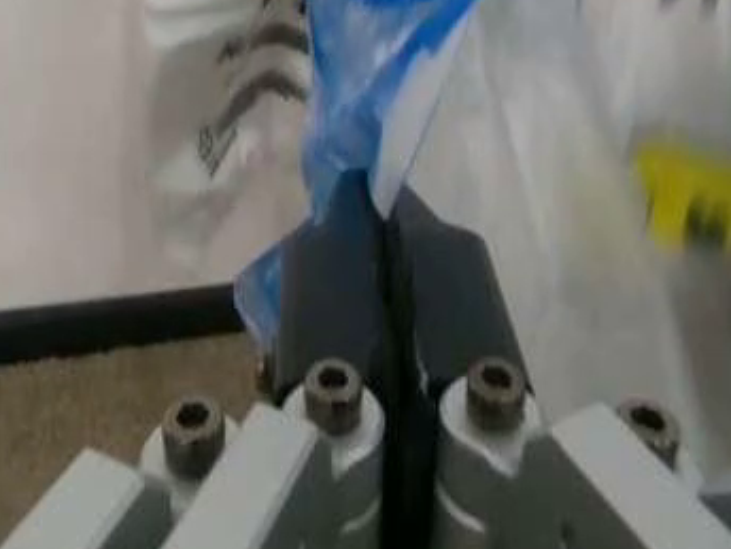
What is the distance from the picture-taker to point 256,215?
597mm

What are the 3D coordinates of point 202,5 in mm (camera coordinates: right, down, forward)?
(-94, -117, 387)

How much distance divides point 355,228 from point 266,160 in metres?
0.44

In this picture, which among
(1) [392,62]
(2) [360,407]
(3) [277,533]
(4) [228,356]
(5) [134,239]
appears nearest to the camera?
(3) [277,533]

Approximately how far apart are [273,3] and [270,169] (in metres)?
0.14

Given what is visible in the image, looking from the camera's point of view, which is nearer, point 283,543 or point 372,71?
point 283,543

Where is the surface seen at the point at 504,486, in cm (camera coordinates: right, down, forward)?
(1.7, 1.9, 8.8)

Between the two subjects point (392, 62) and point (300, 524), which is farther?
point (392, 62)

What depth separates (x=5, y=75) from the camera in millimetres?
420

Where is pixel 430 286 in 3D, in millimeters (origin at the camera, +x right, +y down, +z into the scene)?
(10, 1, 111)

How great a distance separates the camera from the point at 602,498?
7.2 cm

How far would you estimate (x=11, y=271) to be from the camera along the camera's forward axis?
0.52m

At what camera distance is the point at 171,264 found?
589 mm

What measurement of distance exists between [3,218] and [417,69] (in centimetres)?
45.0

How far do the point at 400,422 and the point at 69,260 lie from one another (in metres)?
0.50

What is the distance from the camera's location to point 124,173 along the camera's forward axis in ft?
1.66

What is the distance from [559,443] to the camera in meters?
0.08

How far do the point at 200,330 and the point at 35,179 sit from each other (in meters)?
0.21

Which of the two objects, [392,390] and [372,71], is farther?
[372,71]

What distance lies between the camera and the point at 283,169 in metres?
0.57

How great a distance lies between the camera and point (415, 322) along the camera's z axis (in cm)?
10.5

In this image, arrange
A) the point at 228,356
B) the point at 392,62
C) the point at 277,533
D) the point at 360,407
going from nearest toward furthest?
the point at 277,533 < the point at 360,407 < the point at 392,62 < the point at 228,356

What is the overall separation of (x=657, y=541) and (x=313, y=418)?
42 mm
